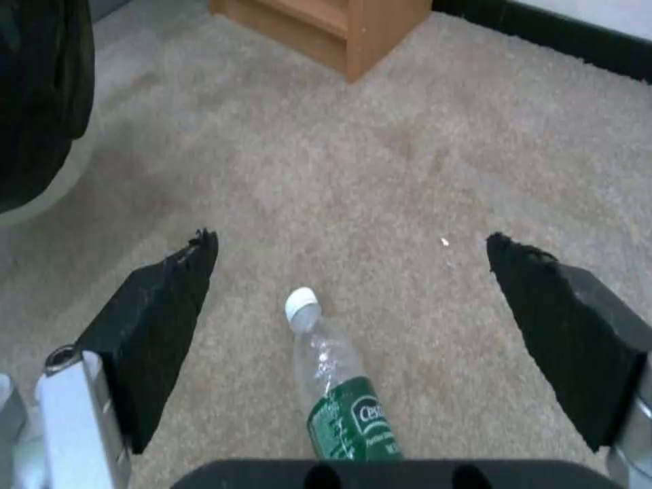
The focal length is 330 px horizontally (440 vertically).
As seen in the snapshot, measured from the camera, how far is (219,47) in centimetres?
65.3

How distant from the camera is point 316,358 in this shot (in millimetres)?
275

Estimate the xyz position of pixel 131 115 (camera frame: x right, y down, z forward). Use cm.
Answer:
(-31.6, -15.9, 53.2)

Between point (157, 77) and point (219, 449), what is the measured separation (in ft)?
1.72

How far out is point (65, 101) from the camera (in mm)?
208

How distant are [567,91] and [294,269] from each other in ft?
1.79

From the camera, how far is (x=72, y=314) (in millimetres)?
345

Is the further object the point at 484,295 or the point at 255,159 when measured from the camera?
the point at 255,159

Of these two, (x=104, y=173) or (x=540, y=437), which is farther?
(x=104, y=173)

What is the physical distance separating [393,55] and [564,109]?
0.988 ft

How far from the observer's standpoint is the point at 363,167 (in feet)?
1.53

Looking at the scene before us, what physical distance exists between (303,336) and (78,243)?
0.992 ft

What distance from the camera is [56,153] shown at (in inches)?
8.51

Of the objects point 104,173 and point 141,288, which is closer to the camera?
point 141,288

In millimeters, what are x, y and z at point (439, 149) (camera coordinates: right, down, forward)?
(168, -108, 489)

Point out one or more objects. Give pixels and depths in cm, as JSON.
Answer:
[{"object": "green label", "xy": [341, 389], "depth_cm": 25.2}]

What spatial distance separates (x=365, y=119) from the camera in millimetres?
528

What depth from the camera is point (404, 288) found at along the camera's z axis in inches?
14.23
